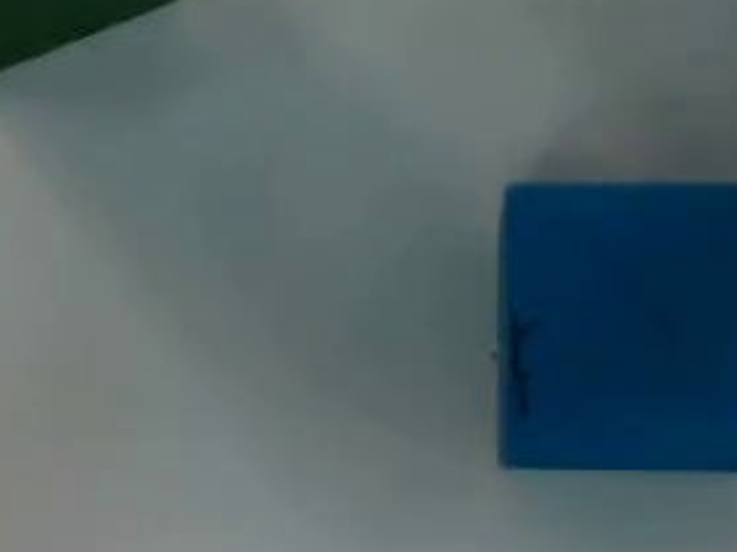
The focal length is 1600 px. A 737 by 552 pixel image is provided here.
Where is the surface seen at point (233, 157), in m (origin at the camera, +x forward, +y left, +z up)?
(0.330, 0.028, 0.024)

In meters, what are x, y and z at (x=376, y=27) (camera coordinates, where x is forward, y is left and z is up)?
(0.332, -0.002, 0.051)

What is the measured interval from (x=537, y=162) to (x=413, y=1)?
42 millimetres

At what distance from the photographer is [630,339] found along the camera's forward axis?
27.1 cm

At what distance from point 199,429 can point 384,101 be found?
3.02 inches

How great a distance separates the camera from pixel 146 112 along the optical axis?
1.091 ft

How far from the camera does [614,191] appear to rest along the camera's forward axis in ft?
0.905

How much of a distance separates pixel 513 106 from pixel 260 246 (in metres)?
0.059

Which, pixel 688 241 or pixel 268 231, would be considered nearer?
pixel 688 241

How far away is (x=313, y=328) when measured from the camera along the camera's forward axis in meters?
0.325

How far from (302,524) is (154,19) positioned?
108mm

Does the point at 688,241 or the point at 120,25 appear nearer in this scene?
the point at 688,241

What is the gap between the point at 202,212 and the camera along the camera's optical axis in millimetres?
329

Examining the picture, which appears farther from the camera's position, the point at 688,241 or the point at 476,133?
the point at 476,133

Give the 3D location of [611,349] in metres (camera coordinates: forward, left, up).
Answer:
(0.271, -0.041, -0.013)

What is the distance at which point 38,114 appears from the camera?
334mm

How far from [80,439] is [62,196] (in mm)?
50

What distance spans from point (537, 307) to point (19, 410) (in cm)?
11.5

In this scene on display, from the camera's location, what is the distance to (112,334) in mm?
327

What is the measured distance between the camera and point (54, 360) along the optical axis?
327mm

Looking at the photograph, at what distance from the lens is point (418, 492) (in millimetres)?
319
